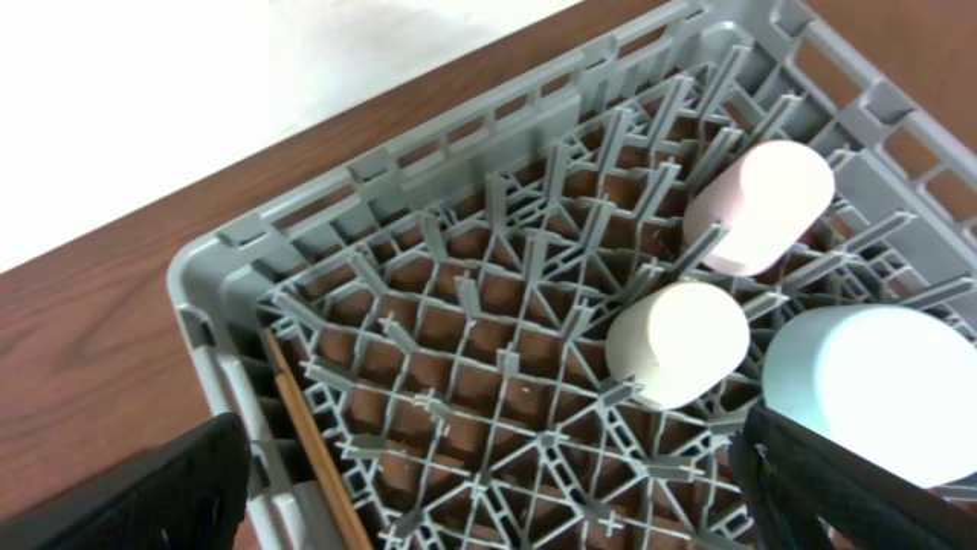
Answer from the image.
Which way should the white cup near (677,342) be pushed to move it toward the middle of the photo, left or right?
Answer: left
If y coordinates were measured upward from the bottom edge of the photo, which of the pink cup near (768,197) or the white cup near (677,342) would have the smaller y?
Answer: the white cup
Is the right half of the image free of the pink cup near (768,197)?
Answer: no
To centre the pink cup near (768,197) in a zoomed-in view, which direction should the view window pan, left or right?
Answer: right
